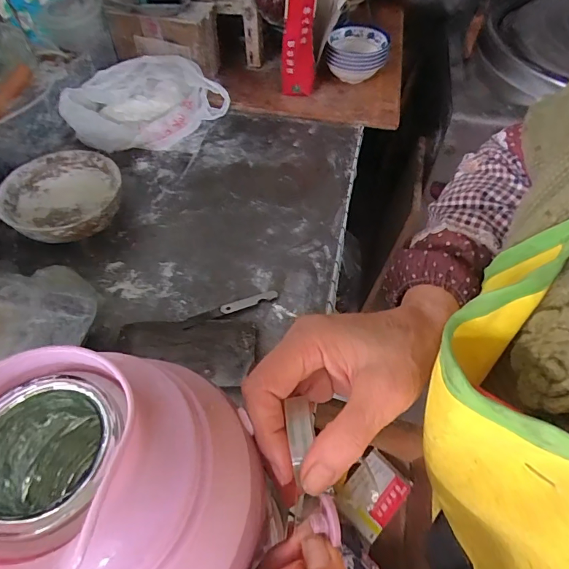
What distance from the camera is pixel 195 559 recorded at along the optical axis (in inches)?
6.20

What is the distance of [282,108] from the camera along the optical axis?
93.4 cm

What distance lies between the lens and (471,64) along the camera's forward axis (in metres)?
1.284

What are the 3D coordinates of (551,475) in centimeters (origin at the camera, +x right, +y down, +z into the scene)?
(11.1, 7.9, 16.9)

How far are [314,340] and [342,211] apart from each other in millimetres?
557

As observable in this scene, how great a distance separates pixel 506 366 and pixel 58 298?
53.7 centimetres

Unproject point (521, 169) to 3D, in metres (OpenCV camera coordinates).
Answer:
(0.193, -0.094, 0.333)

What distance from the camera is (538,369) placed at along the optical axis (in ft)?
0.633

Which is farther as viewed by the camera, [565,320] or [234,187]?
[234,187]

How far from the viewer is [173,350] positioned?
561mm

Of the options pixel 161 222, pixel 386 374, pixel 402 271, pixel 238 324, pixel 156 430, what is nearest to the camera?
pixel 156 430

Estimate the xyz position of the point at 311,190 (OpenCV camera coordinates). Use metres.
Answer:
(0.051, -0.178, 0.776)

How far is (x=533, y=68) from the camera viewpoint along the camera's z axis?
3.841 feet

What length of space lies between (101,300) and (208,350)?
0.571 feet

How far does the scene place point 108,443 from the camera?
0.461ft

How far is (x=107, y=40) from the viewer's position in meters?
0.905

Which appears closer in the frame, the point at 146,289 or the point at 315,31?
the point at 146,289

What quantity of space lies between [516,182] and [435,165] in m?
0.858

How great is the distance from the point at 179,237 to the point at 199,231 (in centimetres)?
3.6

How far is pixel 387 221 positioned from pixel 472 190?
1.362 meters

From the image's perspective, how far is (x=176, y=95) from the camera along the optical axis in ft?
2.941

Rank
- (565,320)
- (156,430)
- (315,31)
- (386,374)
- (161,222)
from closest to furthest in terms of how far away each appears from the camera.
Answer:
(156,430) < (565,320) < (386,374) < (161,222) < (315,31)

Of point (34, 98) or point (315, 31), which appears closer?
point (34, 98)
